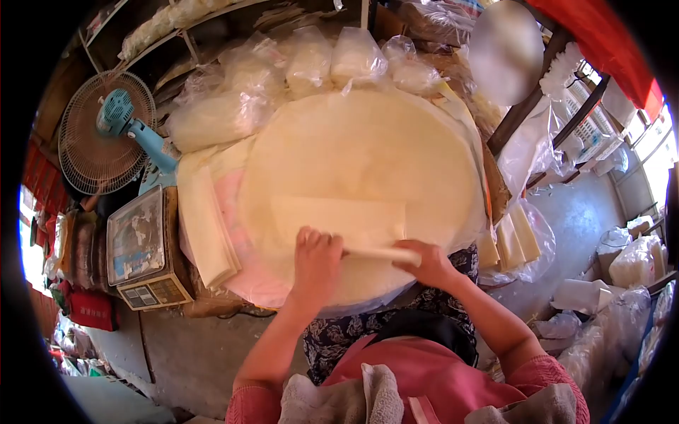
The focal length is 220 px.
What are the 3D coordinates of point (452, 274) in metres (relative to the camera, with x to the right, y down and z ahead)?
(0.175, 0.103, 0.342)

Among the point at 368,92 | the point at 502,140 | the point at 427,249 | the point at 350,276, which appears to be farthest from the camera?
the point at 368,92

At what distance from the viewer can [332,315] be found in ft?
1.559

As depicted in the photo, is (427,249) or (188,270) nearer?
(427,249)

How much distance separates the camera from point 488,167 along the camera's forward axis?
0.475 m

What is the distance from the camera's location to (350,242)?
437 mm

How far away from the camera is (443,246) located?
0.465 meters

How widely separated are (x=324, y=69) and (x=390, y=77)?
8.31 inches

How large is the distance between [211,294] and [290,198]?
1.083 ft

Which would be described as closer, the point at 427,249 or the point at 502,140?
the point at 427,249

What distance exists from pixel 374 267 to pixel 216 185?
0.444 meters

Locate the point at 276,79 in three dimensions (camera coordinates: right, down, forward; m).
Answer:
(-0.244, -0.440, 0.572)

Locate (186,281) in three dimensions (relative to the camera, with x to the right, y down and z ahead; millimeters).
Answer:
(-426, 170, 424)

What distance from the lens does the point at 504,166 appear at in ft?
1.442

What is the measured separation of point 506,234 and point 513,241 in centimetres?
4.4

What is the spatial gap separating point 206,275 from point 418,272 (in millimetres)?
426

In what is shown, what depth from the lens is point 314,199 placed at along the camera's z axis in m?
0.465

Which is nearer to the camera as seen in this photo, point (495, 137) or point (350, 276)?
point (350, 276)

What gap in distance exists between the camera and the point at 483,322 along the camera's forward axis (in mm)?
294

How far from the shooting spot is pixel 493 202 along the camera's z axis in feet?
1.579

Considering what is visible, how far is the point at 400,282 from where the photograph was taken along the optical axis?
17.54 inches

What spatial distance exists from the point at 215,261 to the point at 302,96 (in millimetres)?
533

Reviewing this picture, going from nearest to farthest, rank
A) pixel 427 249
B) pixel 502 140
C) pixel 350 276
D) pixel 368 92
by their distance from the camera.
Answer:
1. pixel 427 249
2. pixel 350 276
3. pixel 502 140
4. pixel 368 92
